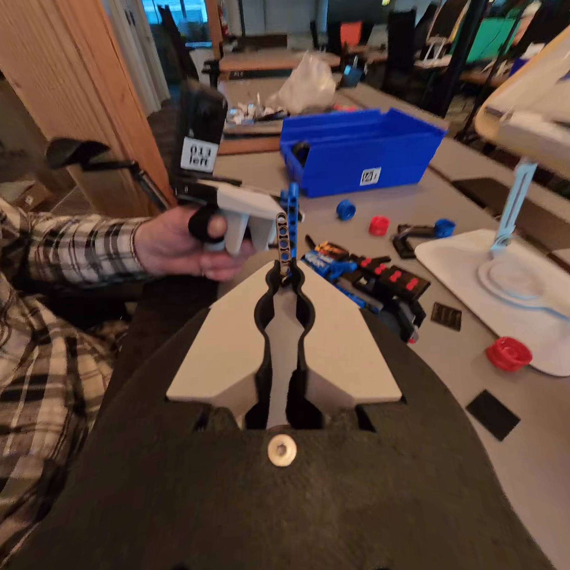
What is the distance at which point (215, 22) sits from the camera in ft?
11.823

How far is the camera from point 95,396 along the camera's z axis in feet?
0.788

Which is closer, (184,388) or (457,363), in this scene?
(184,388)

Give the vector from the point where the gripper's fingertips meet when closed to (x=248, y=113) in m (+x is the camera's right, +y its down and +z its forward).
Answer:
(-0.121, -0.561, 0.649)

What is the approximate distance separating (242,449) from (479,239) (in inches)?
19.25

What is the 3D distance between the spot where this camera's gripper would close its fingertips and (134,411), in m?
0.110

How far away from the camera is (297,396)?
0.241m

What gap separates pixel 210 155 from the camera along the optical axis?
0.271 metres

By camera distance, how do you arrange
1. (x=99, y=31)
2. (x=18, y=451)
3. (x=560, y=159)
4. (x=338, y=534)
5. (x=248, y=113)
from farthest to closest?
(x=248, y=113) > (x=99, y=31) > (x=560, y=159) > (x=18, y=451) > (x=338, y=534)

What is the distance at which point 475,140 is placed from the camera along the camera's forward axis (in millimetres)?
2322

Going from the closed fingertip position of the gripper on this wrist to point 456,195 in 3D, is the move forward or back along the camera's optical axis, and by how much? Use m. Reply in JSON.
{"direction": "forward", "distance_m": 0.349}

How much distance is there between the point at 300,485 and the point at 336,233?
410 millimetres

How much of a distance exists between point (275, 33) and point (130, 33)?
2.892 m

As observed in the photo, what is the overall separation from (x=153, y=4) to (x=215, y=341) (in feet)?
23.576

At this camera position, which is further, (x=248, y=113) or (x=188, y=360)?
(x=248, y=113)

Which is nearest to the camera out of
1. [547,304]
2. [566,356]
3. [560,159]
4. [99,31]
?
[560,159]

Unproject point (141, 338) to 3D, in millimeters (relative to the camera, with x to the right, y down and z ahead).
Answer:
(-161, 60, 268)

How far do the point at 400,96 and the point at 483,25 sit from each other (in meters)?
0.886

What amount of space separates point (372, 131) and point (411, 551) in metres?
0.762

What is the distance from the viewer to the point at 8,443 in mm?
169

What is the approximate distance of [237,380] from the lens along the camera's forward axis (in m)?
0.067

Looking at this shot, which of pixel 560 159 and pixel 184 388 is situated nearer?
pixel 184 388

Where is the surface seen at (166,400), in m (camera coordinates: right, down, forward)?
(-0.031, 0.030, 0.062)

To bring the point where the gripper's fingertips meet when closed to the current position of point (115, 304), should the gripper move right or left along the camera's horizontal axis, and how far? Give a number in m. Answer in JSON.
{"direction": "left", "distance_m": 0.297}

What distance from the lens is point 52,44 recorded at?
43.6cm

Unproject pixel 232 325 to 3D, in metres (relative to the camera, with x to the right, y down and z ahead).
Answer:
(-0.019, 0.014, 0.086)

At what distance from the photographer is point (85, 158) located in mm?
510
